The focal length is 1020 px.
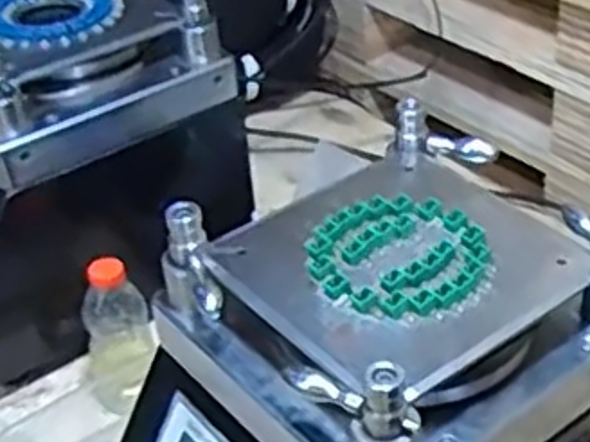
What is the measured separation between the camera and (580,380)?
1.857 ft

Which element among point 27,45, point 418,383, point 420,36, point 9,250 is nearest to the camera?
point 418,383

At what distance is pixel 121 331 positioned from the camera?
2.805ft

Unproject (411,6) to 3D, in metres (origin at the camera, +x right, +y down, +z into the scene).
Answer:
(0.163, -0.299, 1.424)

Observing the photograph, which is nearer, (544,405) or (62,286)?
(544,405)

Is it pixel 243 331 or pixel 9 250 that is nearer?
pixel 243 331

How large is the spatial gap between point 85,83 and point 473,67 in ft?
1.850

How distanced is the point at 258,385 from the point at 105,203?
487mm

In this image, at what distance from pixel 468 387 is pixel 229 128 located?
1.887 ft

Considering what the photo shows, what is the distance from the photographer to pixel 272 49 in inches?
48.80

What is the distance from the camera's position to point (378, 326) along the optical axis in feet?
1.768

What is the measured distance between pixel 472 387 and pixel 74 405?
40.7 centimetres

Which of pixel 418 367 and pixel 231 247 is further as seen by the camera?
pixel 231 247

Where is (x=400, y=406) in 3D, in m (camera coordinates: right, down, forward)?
(0.050, 0.088, 0.475)

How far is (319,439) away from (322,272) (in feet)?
0.308

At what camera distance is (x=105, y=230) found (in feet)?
3.372

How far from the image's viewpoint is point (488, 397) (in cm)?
54.1

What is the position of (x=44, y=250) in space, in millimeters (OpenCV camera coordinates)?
(-236, 29, 995)

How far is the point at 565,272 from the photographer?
562 mm

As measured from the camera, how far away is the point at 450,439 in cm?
51.7

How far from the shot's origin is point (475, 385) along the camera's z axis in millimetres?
544

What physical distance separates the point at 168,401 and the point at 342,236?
0.509 feet

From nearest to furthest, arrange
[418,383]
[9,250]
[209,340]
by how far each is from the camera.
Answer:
[418,383], [209,340], [9,250]
